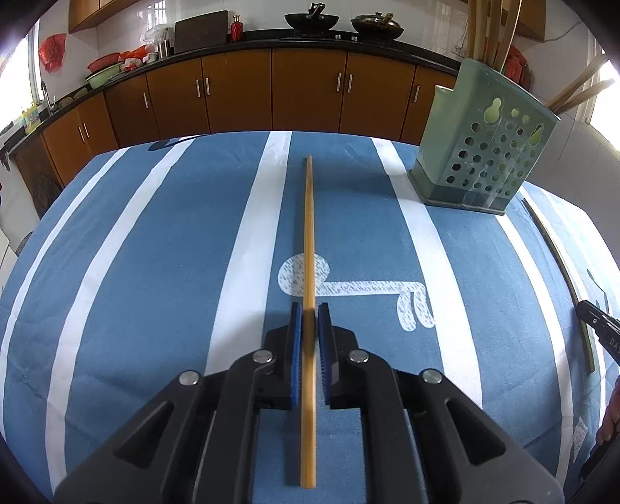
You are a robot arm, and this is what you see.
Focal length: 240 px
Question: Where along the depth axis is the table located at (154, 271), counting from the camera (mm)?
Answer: 146 millimeters or so.

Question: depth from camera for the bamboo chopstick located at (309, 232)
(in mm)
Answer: 169 millimeters or so.

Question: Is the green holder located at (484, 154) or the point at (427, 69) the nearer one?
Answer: The green holder located at (484, 154) is in front.

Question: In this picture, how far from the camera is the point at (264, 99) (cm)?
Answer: Roughly 110.5 centimeters from the viewpoint.

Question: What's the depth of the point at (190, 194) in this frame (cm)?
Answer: Approximately 20.1 centimeters.

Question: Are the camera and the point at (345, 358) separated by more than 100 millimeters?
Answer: No.

